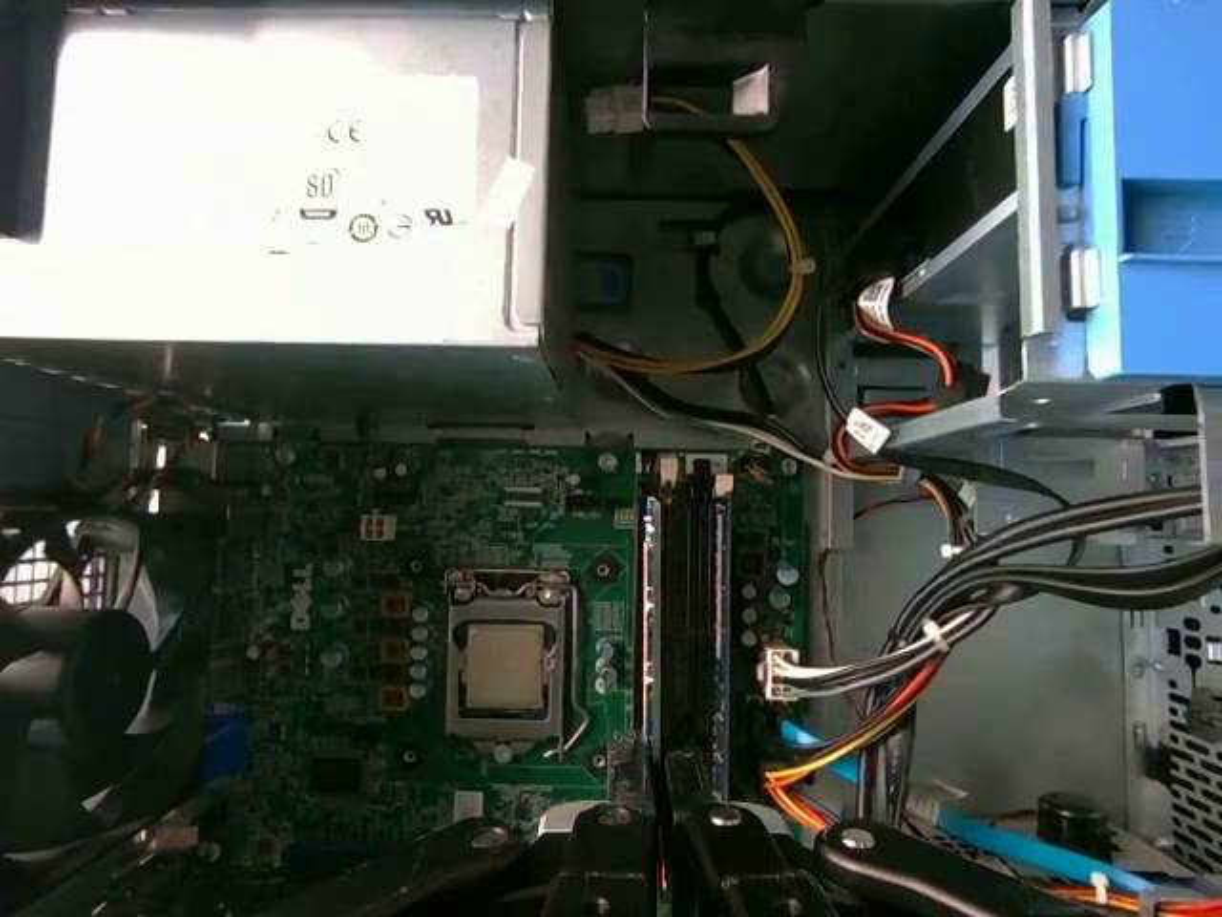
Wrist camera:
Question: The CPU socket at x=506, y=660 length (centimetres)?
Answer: 7 centimetres.

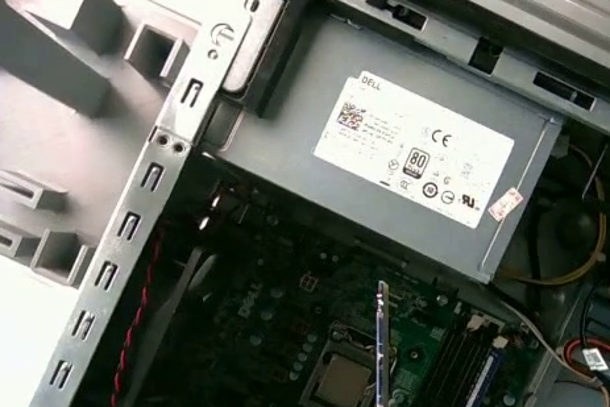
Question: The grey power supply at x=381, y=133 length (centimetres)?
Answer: 12 centimetres.

